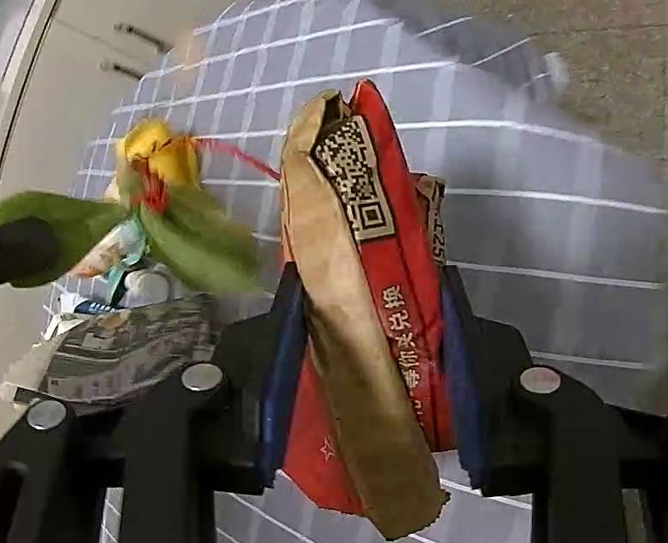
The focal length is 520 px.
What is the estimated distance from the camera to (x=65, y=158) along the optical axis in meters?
0.750

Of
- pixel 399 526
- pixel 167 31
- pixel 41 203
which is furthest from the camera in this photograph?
pixel 167 31

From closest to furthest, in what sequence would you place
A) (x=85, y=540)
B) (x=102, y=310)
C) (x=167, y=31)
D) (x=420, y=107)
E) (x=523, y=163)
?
(x=85, y=540) < (x=523, y=163) < (x=420, y=107) < (x=102, y=310) < (x=167, y=31)

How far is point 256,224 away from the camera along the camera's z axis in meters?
0.325

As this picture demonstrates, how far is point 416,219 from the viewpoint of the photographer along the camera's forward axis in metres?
0.110

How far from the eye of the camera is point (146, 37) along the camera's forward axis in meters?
0.797

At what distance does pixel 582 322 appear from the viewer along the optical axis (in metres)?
0.191

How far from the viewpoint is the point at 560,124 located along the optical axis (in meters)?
0.218

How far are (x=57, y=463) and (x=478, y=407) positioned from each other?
0.062m

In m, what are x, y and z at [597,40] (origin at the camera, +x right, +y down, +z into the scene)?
(0.509, -0.424, 0.842)

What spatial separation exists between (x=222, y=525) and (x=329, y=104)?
0.296 meters

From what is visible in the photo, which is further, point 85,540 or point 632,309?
point 632,309

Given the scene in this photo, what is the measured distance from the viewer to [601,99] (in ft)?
2.746

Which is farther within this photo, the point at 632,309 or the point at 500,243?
the point at 500,243

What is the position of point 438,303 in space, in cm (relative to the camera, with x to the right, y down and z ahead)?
(2.2, 0.7, 11.2)

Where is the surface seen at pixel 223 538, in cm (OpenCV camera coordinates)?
(-7.4, 18.2, 31.4)

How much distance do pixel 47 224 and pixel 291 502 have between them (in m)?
0.201

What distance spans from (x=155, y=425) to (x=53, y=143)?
31.75 inches

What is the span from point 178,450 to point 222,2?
3.288 feet

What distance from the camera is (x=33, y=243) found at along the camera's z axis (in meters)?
0.158

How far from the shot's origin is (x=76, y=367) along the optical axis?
304mm

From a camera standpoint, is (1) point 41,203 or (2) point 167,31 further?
(2) point 167,31

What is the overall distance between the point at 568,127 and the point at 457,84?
0.060 metres
